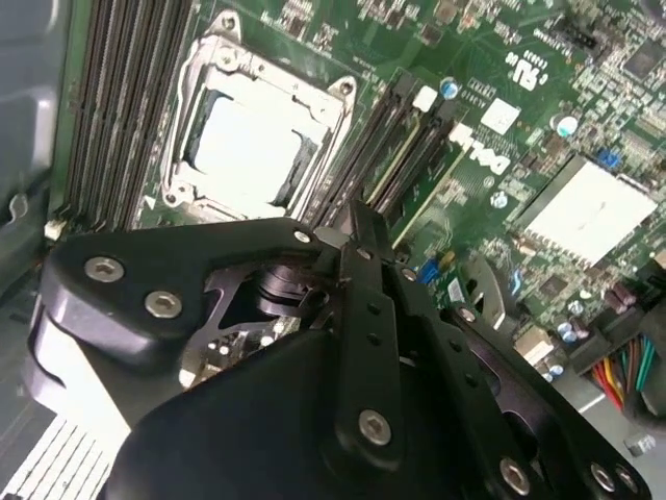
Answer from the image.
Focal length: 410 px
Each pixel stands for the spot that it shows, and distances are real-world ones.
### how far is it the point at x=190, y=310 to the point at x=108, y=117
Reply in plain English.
Going straight from the point at x=190, y=310 to the point at x=108, y=117 covers 16.1 cm.

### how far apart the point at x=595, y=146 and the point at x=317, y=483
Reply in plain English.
The point at x=317, y=483 lies at a distance from the point at x=595, y=146 of about 19.5 cm.

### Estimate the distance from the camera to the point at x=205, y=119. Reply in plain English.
The point at x=205, y=119 is at a depth of 18.9 cm.

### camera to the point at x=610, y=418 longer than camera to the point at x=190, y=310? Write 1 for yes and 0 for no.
1

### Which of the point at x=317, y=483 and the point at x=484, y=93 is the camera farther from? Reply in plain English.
Of the point at x=317, y=483 and the point at x=484, y=93, the one sitting further away is the point at x=484, y=93.

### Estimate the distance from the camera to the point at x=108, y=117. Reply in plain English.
The depth at the point at x=108, y=117 is 19.4 cm.

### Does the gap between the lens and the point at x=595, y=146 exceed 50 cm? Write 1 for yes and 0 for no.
0

